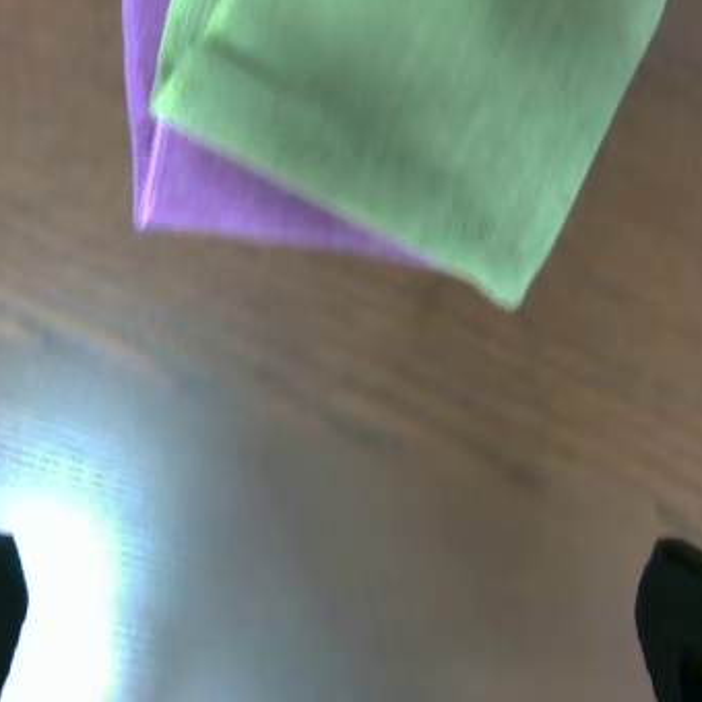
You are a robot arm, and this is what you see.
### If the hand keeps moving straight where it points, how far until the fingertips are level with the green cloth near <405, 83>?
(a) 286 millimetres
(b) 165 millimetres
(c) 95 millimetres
b

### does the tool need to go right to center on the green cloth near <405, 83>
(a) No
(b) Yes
b

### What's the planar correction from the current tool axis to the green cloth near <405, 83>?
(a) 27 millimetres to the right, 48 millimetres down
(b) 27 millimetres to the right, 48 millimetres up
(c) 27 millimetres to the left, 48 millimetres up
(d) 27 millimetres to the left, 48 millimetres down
b

